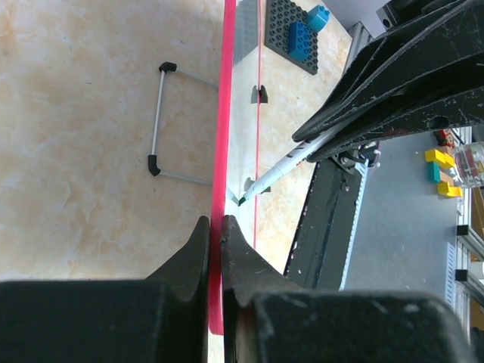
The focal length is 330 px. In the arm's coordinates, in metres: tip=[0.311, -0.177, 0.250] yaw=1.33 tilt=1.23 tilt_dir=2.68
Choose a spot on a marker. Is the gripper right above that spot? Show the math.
Marker: pixel (307, 147)
Where the gripper would land: (100, 255)
Offset right in the image ~ 0.072 m
Offset up in the image ~ 0.056 m
Image right, in the arm's axes = (cos(yaw), sin(yaw)) = (cos(1.33), sin(1.33)) = (0.238, 0.971)
Image up, in the arm's axes = (-sin(yaw), cos(yaw)) = (-0.971, 0.238)
Move = offset right * image right + offset up * image up = 0.072 * (0.238, 0.971) + 0.056 * (-0.971, 0.238) = (-0.037, 0.083) m
Goal = tip + move = (0.311, -0.177) + (-0.037, 0.083) = (0.274, -0.094) m
Length of the move = sqrt((-0.037)**2 + 0.083**2) = 0.091 m
Lined up (within 0.02 m)? 0.091 >= 0.02, so no
